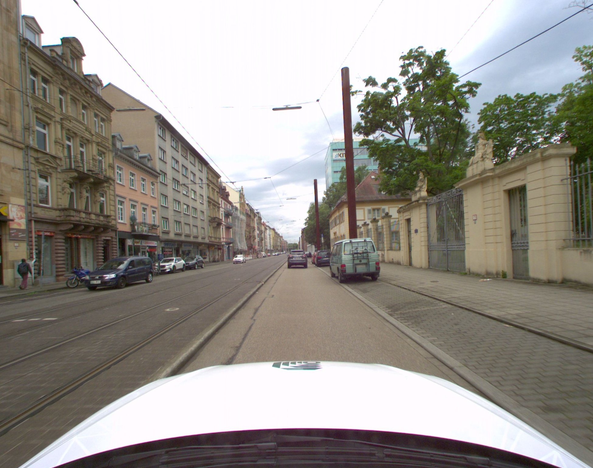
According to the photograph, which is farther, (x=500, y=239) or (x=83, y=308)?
(x=500, y=239)

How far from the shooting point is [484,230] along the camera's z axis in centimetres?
1147

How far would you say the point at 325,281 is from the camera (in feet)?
48.5

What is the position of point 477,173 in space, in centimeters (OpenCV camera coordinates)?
(707, -231, 1177)

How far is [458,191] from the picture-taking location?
13614 millimetres

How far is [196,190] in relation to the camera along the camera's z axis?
50.3 meters

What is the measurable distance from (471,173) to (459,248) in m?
3.43

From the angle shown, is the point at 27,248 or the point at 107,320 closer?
the point at 107,320

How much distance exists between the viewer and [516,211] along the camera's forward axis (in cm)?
1070

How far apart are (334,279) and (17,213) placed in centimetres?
1889

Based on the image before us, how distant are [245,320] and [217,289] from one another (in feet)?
18.0

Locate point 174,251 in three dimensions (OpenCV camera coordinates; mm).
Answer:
(-17671, 2526, 42317)

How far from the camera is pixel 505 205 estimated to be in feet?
35.1

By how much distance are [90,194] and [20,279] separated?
10.1 metres

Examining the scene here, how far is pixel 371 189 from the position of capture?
4180 centimetres

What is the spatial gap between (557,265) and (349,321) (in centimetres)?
683

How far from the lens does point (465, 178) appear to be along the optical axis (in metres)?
12.5

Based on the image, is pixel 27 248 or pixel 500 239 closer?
pixel 500 239

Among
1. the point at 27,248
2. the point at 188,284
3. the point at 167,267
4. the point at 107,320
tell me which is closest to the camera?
the point at 107,320

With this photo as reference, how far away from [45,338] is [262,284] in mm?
8795

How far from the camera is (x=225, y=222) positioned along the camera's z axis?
70.3 metres

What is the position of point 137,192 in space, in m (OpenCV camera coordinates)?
(-16.81, -4.23, 31.04)

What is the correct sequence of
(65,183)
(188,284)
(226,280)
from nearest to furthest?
(188,284) → (226,280) → (65,183)
